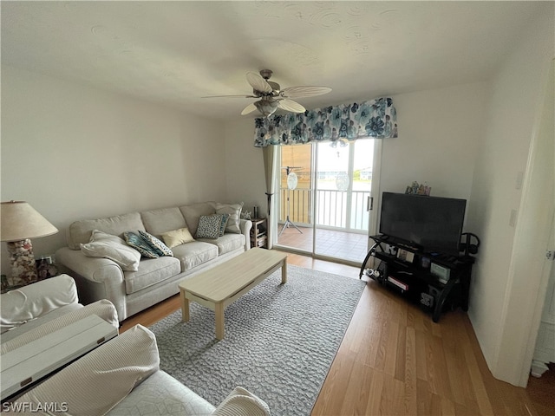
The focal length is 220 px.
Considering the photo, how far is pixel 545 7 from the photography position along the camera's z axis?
128cm

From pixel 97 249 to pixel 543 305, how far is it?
338 cm

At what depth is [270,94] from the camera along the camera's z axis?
1.96m

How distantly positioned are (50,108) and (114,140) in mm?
600

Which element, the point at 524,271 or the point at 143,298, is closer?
the point at 524,271

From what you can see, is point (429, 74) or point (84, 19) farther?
point (429, 74)

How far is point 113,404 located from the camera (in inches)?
33.8

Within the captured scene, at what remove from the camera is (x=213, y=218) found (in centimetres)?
339

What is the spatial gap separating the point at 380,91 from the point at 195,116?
2844mm

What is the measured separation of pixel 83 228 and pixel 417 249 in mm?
3593

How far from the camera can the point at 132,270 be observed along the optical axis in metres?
2.09

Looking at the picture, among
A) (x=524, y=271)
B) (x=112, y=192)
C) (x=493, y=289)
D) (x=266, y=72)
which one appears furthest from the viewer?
(x=112, y=192)

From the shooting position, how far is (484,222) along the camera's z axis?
206 centimetres

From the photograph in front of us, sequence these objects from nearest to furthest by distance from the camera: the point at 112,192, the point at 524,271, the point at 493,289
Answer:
the point at 524,271, the point at 493,289, the point at 112,192

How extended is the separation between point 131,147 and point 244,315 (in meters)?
2.59

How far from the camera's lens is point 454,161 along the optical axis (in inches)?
102

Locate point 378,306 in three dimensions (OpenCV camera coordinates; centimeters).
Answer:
(108, 105, 236)

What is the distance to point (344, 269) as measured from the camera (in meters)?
3.27

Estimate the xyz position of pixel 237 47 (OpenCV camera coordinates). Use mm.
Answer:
(-314, -1252, 1718)

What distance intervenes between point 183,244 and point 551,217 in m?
3.34

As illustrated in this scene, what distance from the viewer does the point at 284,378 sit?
153 centimetres

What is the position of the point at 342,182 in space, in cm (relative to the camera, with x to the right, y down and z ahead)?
(139, -55, 477)

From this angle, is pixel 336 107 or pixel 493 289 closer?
pixel 493 289
